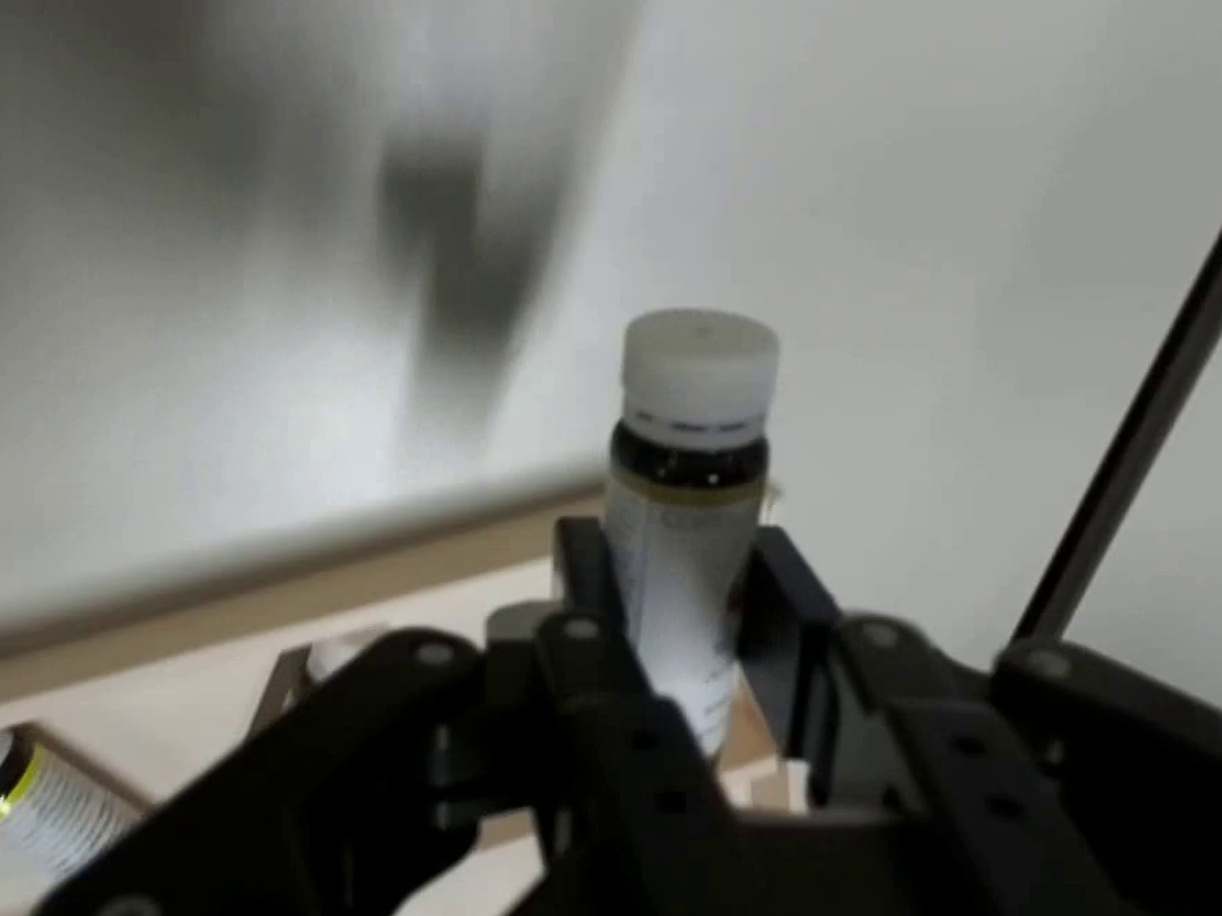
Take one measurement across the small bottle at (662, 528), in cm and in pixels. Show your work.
Real size ≈ 2.3 cm
Edge pixels: (603, 523), (753, 537)
Size in the image = √((753 − 603)² + (537 − 523)²) = 151 px
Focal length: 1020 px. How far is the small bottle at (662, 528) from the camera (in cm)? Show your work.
Distance = focal length × real size / size in the image = 1020 × 2.3 / 151 = 15.5 cm
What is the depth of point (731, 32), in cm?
23.4
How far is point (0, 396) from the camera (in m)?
0.23
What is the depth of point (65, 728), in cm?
25.9
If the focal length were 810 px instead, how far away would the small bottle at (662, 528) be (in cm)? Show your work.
Distance = focal length × real size / size in the image = 810 × 2.3 / 151 = 12.3 cm
